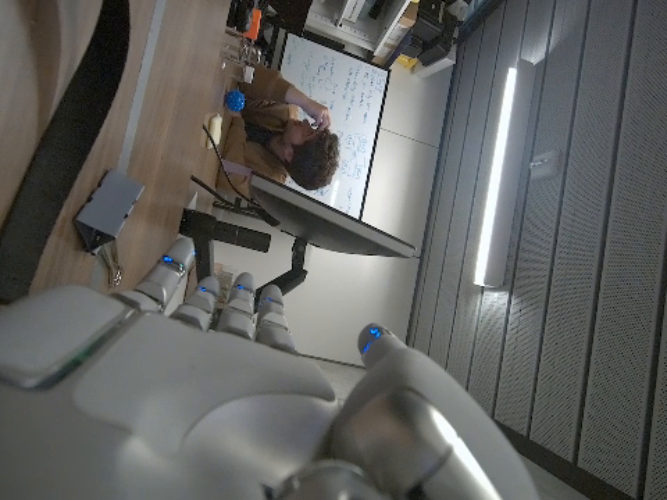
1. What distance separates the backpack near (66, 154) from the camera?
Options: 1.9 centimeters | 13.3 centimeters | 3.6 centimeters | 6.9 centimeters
13.3 centimeters
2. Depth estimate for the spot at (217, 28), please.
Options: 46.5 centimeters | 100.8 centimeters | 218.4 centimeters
46.5 centimeters
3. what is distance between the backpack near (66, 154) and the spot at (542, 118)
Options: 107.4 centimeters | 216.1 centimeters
216.1 centimeters
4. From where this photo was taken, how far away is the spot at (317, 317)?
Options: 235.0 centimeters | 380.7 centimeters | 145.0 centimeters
235.0 centimeters
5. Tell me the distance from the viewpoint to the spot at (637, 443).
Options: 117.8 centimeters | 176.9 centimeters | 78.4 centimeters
117.8 centimeters
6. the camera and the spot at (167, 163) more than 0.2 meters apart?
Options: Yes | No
Yes
